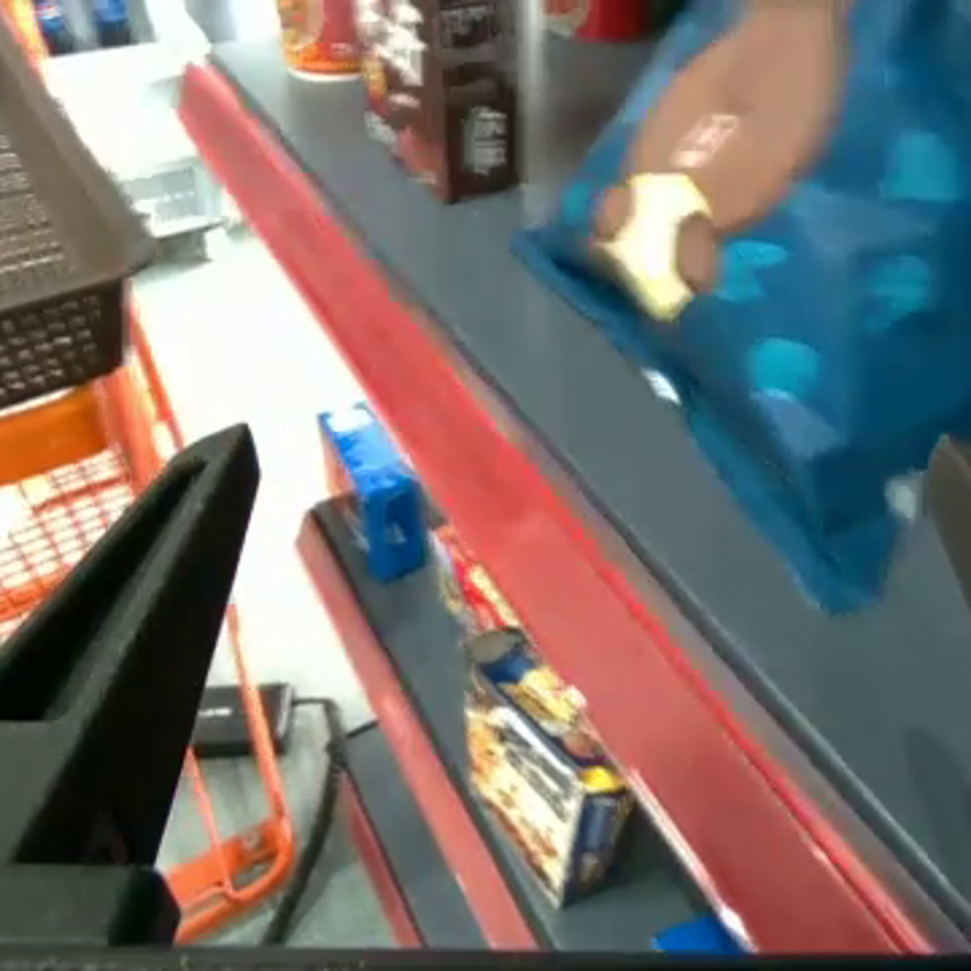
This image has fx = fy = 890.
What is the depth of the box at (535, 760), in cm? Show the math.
Actual size ≈ 17.1 cm
Edges: (472, 641), (598, 879)
Apparent size = √((598 - 472)² + (879 - 641)²) = 269 px
Depth = focal length × actual size / apparent size = 890 × 17.1 / 269 = 56.6 cm
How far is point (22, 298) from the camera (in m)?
0.447
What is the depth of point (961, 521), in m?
0.115
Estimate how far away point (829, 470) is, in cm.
25.4
